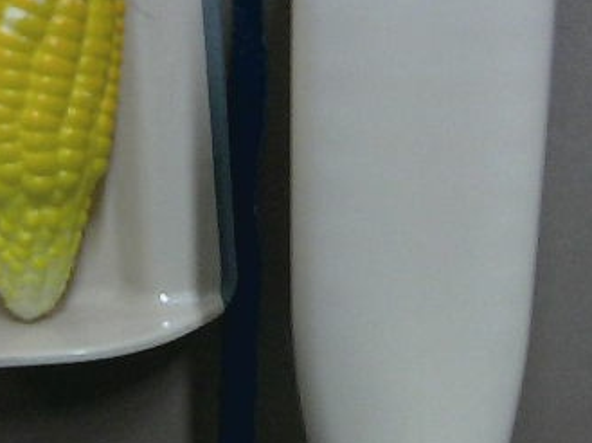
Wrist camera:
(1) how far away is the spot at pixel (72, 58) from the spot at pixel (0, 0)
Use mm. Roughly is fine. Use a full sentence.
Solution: A straight line from the spot at pixel (0, 0) to the spot at pixel (72, 58) would be 19 mm long.
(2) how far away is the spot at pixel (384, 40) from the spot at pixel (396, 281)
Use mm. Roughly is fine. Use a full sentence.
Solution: A straight line from the spot at pixel (396, 281) to the spot at pixel (384, 40) would be 35 mm long.
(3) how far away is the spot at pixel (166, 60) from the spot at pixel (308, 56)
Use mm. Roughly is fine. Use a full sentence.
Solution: A straight line from the spot at pixel (308, 56) to the spot at pixel (166, 60) would be 99 mm long.
